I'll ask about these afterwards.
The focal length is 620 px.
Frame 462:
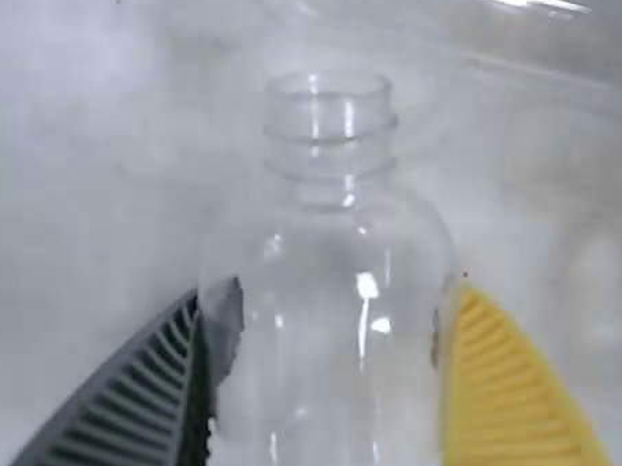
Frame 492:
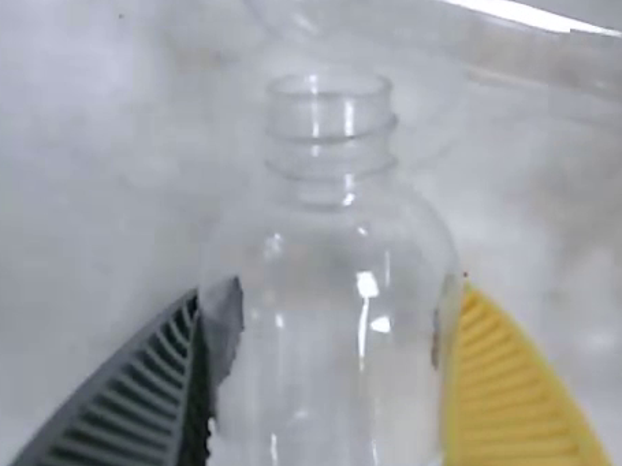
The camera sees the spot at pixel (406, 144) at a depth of 12.6 cm.
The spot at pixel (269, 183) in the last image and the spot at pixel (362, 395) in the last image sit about 5.3 cm from each other.
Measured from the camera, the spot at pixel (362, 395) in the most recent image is 14.2 cm away.
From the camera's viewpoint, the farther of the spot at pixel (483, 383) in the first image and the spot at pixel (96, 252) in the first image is the spot at pixel (96, 252) in the first image.
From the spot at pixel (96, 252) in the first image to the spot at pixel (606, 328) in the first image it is 11.2 cm.
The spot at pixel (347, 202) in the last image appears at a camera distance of 13.4 cm.
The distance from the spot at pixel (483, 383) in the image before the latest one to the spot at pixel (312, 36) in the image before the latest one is 7.1 cm.
